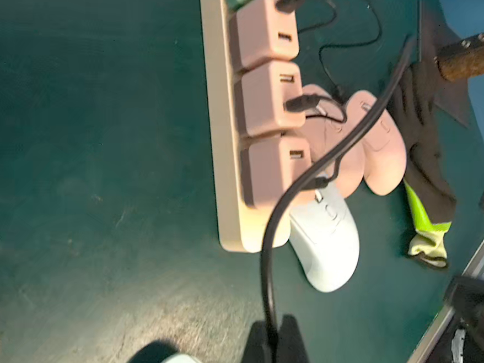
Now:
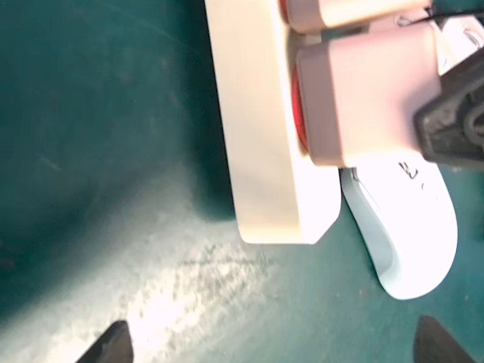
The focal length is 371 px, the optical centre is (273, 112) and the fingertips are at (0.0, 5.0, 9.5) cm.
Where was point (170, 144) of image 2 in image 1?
[165, 187]
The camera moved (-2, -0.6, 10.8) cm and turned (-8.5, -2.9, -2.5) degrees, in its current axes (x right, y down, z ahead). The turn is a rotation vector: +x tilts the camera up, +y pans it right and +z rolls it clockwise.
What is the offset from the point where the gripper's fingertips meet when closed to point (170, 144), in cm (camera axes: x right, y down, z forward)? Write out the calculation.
In image 1: (165, 187)
Lens distortion: small, but non-square pixels can throw off triangulation
Estimated depth ≈ 14.7 cm
Right of the camera = (x - centre x) · depth / focal length = (170 - 273) · 14.7 / 371 = -4.1 cm
Down from the camera = (y - centre y) · depth / focal length = (144 - 112) · 14.7 / 371 = 1.3 cm
Offset = (right, down, depth) - fingertips = (-4.1, 1.3, 14.7) - (0.0, 5.0, 9.5) = (-4.1, -3.7, 5.2) cm
Between the fingers? no
